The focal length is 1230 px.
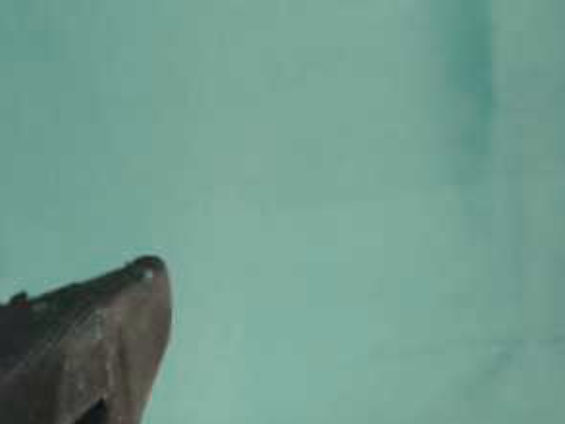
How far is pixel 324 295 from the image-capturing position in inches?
16.50

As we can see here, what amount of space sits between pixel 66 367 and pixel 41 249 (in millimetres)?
277

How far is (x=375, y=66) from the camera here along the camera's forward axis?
0.382 metres

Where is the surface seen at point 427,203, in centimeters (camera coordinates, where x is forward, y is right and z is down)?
(40.4, 4.8, -0.3)

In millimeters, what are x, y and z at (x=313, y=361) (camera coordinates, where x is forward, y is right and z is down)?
(431, 11, 53)

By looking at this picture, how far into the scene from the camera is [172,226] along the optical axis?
40.6cm

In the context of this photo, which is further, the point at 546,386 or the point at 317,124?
the point at 546,386

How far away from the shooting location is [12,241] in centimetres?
40.7

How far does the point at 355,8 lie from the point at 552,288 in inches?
4.83

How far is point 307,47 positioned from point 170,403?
0.141m

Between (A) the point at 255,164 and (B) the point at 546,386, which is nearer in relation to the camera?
(A) the point at 255,164

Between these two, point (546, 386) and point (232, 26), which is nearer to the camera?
point (232, 26)

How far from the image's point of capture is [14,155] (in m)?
0.393

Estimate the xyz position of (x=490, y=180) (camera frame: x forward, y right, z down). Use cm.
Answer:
(40.1, 6.8, -1.1)

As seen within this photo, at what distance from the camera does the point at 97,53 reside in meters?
0.378

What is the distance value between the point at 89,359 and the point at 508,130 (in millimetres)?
269

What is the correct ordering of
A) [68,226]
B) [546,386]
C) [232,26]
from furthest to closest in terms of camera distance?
[546,386] > [68,226] > [232,26]

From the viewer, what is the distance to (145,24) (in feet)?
1.228

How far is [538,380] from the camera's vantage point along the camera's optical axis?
438 mm

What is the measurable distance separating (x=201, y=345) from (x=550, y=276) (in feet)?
0.403

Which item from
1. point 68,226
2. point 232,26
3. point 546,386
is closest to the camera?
point 232,26

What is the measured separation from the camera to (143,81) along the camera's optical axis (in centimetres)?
38.3

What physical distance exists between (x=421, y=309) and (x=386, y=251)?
26 millimetres
